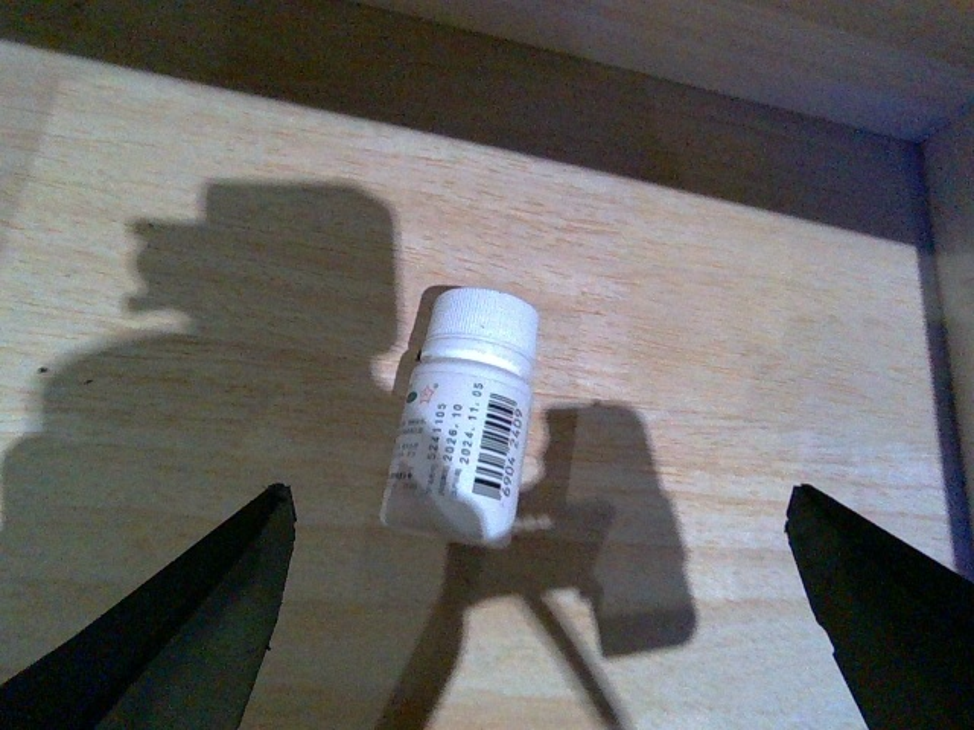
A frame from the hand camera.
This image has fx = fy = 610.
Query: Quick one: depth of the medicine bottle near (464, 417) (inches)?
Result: I'd estimate 5.0 inches.
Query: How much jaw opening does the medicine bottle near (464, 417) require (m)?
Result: Roughly 0.027 metres.
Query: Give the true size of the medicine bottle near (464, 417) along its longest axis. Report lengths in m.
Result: It measures roughly 0.056 metres.
